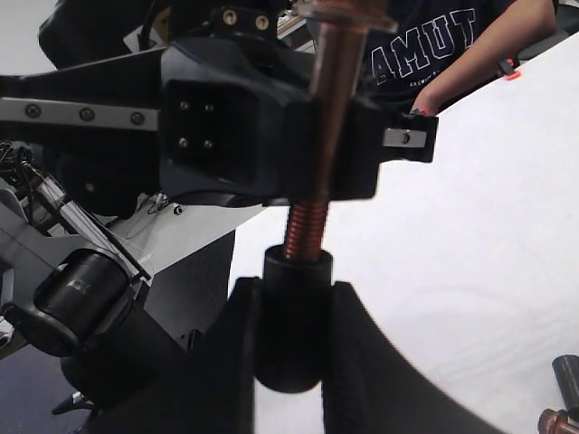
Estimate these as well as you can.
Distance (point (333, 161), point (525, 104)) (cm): 53.9
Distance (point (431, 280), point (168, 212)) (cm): 373.0
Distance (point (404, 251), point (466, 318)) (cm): 11.2
